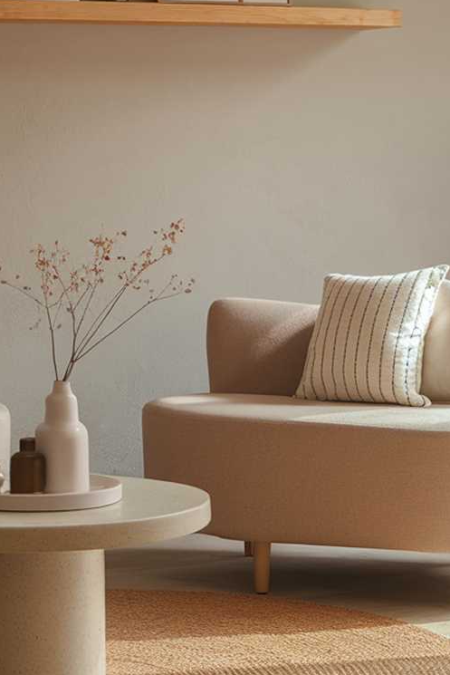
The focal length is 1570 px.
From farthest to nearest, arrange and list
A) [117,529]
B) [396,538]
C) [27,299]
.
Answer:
[27,299], [396,538], [117,529]

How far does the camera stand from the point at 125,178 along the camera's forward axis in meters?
4.91

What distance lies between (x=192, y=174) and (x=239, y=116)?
25cm

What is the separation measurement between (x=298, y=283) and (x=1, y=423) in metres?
1.33

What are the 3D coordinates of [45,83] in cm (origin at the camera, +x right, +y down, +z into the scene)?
(-55, -78, 479)

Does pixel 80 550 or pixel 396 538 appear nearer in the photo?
pixel 80 550

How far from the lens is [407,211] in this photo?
207 inches

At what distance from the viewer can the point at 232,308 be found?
4.64 m

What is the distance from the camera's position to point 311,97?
5.11m

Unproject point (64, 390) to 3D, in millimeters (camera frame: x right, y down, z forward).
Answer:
(-313, 104, 3086)

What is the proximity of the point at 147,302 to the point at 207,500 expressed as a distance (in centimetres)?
182

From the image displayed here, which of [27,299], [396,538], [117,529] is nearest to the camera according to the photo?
[117,529]

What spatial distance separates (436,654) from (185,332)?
173 centimetres

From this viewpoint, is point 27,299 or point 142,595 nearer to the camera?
point 142,595

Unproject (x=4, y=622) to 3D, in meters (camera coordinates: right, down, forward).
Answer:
(-0.41, 0.53, 2.99)

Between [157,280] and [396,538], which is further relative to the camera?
[157,280]

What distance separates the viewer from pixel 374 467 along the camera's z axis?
13.0ft

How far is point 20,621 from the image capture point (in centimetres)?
298

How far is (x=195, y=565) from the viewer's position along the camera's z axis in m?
4.50

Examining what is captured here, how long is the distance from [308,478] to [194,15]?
5.16ft

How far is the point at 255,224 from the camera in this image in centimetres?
507

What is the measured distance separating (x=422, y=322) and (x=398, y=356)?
0.43 feet

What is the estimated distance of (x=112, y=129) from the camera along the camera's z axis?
4.88 meters
